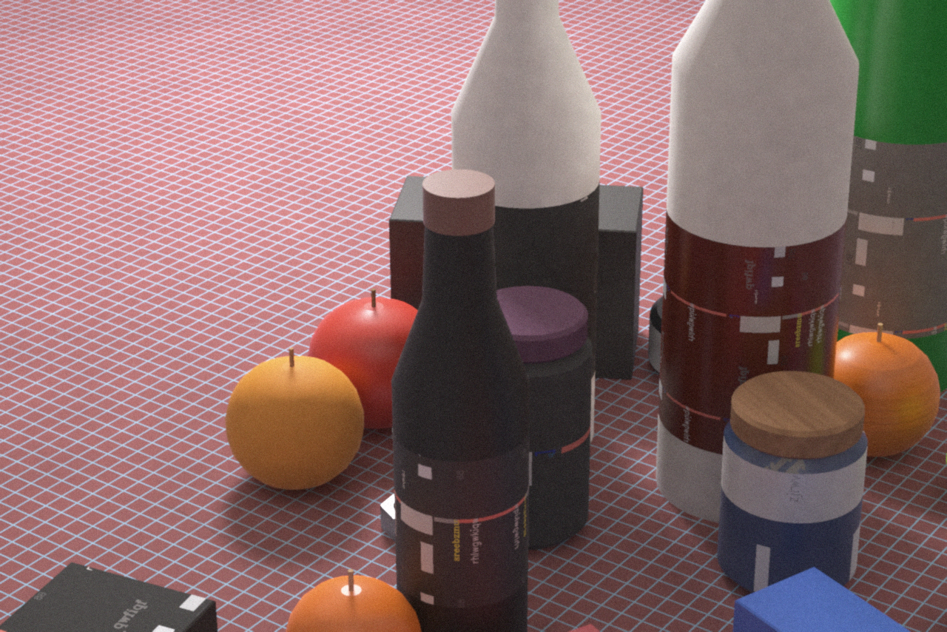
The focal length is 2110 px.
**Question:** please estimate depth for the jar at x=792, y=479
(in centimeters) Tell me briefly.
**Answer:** About 97.0 centimetres.

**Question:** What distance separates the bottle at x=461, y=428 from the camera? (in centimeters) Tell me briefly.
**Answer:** Roughly 89.2 centimetres.

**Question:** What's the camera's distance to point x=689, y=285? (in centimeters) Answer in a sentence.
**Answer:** I'd say 102.4 centimetres.

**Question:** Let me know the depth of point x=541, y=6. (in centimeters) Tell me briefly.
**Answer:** Close to 102.9 centimetres.

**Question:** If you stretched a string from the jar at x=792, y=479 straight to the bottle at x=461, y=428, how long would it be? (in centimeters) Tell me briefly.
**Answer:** approx 17.3 centimetres

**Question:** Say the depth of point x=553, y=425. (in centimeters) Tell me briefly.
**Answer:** Approximately 101.1 centimetres.

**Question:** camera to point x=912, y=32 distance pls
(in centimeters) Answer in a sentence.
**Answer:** Its depth is about 108.3 centimetres.

